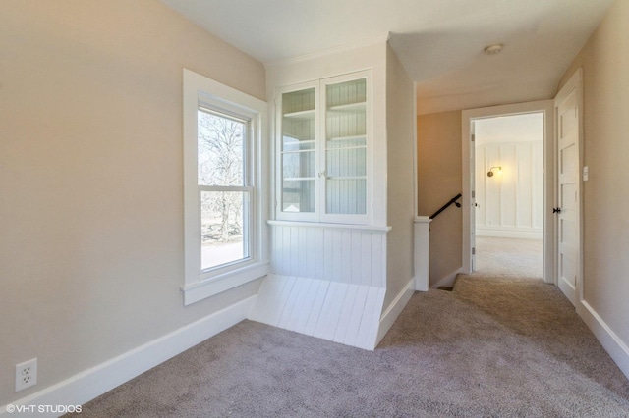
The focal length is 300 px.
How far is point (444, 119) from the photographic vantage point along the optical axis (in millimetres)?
4176

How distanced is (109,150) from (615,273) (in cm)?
321

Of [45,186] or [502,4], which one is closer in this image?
[45,186]

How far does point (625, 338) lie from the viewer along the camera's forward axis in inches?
71.2

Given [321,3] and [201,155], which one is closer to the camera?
[321,3]

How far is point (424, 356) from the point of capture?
6.57 feet

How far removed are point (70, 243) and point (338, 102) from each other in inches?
83.3

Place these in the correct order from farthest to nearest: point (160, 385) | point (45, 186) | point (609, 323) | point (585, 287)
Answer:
point (585, 287) > point (609, 323) > point (160, 385) > point (45, 186)

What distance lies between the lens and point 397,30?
226 cm

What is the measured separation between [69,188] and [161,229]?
552mm

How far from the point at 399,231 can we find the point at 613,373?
160 cm

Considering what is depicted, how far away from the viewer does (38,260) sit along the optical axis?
1.42 meters

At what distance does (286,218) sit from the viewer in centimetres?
280

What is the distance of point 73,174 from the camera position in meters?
1.53

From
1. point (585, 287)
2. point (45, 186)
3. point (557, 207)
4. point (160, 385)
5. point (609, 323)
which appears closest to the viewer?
point (45, 186)

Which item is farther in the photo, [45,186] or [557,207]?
[557,207]

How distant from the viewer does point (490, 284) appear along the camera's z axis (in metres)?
3.61

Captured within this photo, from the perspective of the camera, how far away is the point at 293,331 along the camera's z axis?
2416mm

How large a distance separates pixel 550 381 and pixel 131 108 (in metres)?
2.90

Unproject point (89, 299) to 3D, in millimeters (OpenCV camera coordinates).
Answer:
(-1192, 483, 1599)

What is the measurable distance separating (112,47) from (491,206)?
8408 mm

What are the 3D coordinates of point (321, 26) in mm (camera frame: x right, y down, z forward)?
(54, -1323, 2186)

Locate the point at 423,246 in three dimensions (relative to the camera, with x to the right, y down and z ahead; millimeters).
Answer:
(1217, 424, 3373)
